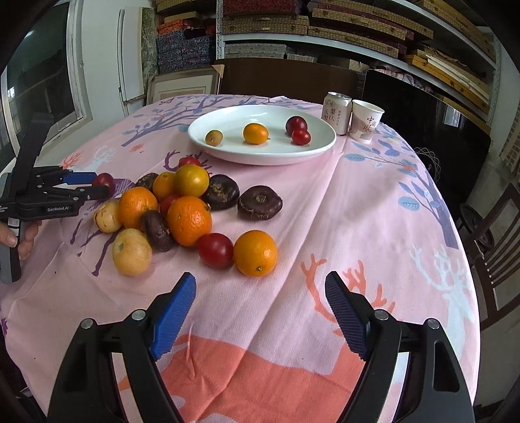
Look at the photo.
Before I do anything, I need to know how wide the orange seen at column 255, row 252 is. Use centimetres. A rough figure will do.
3 centimetres

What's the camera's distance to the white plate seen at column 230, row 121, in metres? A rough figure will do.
0.39 metres

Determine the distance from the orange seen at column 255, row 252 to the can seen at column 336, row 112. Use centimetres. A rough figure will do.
36 centimetres

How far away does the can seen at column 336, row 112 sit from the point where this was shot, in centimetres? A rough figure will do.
35 centimetres

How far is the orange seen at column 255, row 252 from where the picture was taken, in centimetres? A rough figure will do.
15 centimetres

